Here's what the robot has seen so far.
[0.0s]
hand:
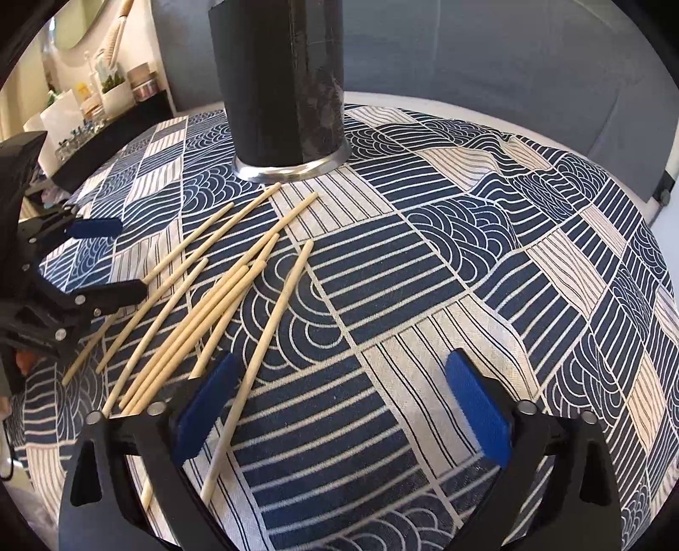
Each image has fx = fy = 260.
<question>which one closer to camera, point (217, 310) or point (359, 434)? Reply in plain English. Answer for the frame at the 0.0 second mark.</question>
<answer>Depth-wise, of point (217, 310) and point (359, 434), the nearer is point (359, 434).</answer>
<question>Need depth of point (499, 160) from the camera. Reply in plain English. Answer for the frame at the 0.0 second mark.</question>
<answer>The camera is separated from point (499, 160) by 23cm.</answer>
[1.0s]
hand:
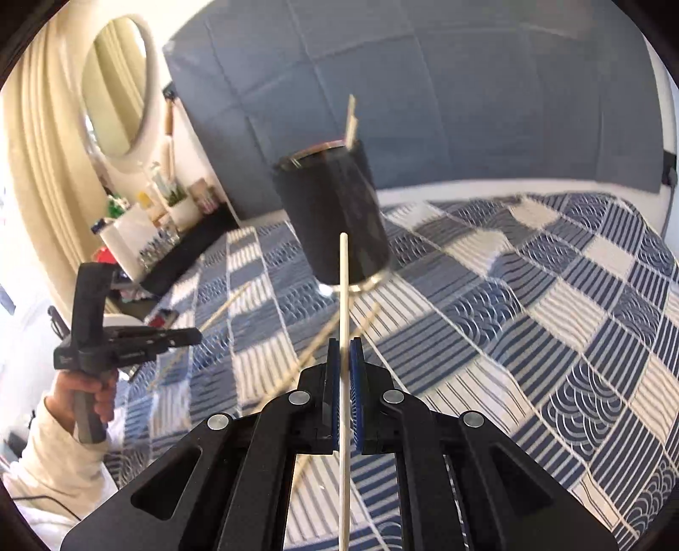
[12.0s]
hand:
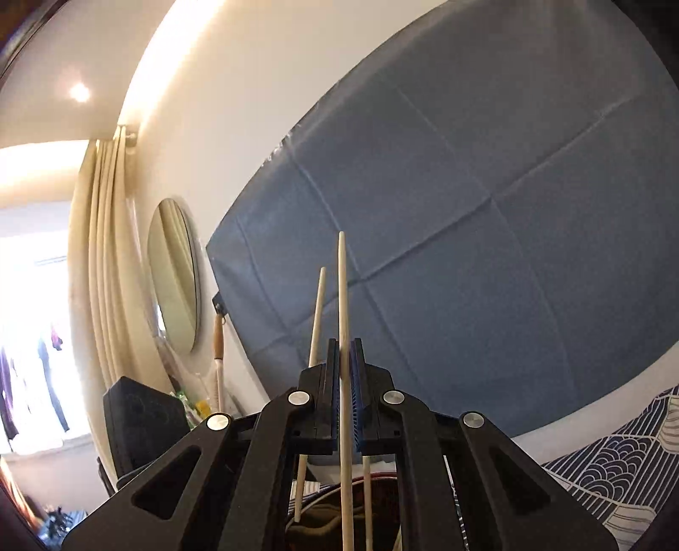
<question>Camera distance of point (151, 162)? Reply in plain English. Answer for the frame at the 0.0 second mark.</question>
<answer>Point (151, 162) lies at roughly 26cm from the camera.</answer>
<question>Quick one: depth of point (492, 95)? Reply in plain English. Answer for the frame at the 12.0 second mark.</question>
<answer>The depth of point (492, 95) is 22cm.</answer>
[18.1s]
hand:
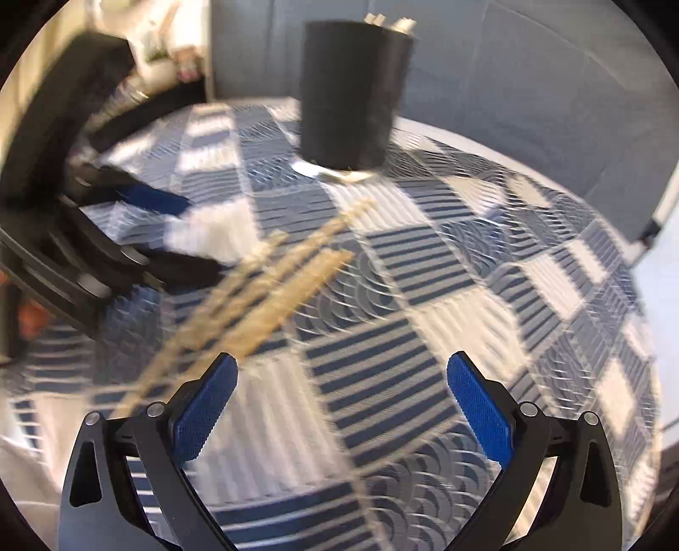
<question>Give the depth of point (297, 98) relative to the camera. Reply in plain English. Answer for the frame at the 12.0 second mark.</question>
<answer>In camera coordinates, point (297, 98) has a depth of 39cm.</answer>
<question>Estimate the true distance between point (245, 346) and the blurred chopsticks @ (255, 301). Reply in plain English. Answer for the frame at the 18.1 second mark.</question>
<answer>Point (245, 346) and the blurred chopsticks @ (255, 301) are 3cm apart.</answer>
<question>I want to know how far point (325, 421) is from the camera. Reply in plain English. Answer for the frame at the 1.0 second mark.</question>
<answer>Point (325, 421) has a depth from the camera of 7cm.</answer>
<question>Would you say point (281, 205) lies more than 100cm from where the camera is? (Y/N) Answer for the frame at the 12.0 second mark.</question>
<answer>N</answer>
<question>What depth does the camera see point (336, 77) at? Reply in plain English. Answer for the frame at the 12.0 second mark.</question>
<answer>The z-distance from the camera to point (336, 77) is 34cm.</answer>
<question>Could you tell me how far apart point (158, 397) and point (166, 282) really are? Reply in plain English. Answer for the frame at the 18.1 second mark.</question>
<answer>As the crow flies, point (158, 397) to point (166, 282) is 7cm.</answer>
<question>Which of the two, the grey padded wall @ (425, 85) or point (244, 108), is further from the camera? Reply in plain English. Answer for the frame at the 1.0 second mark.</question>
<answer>Between the grey padded wall @ (425, 85) and point (244, 108), the greater distance from the camera belongs to point (244, 108).</answer>
